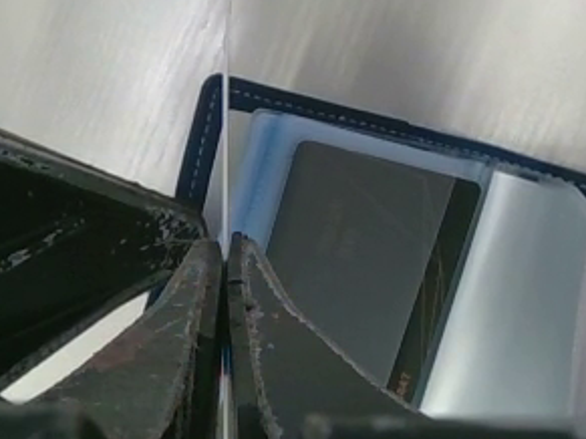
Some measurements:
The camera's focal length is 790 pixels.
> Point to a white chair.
I can't find the white chair in this picture.
> How far is the dark card at x=365, y=254 from where the picture was taken?
22.3 cm from the camera.
